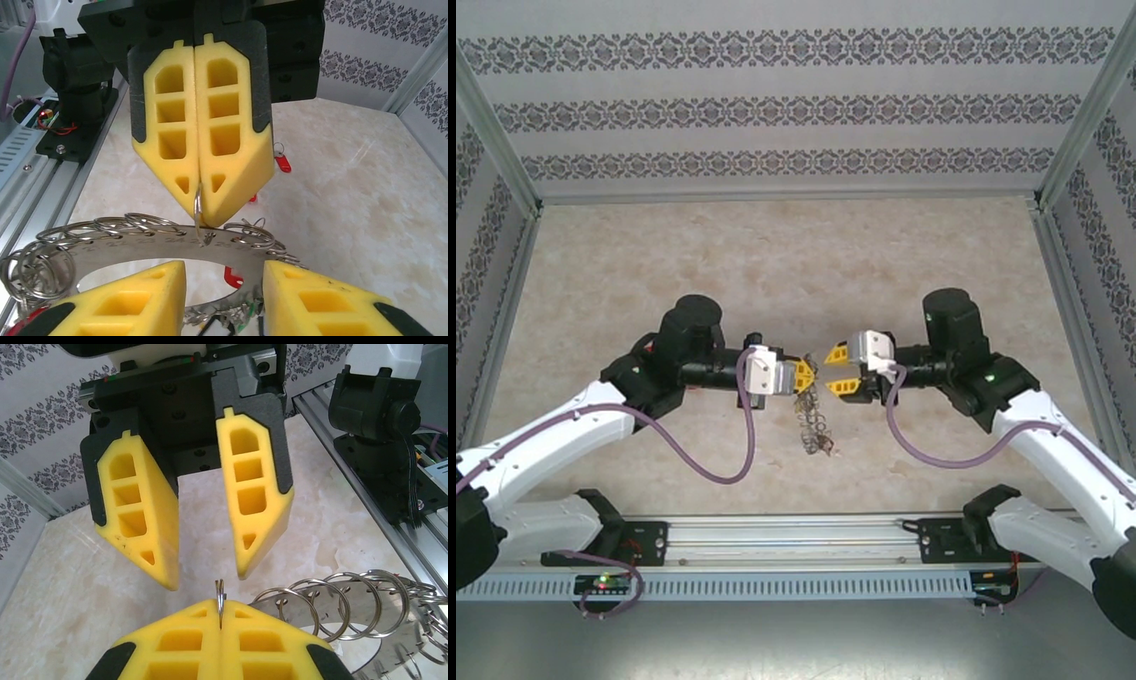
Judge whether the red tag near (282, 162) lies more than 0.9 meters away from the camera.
no
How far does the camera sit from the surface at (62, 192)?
around 0.362 meters
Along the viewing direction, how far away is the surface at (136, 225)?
around 0.103 meters
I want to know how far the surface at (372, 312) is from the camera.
around 0.060 meters
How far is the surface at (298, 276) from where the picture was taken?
around 0.078 meters
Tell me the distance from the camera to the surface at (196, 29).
around 0.100 meters
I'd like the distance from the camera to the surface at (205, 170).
around 0.095 meters
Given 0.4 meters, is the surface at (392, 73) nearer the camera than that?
no
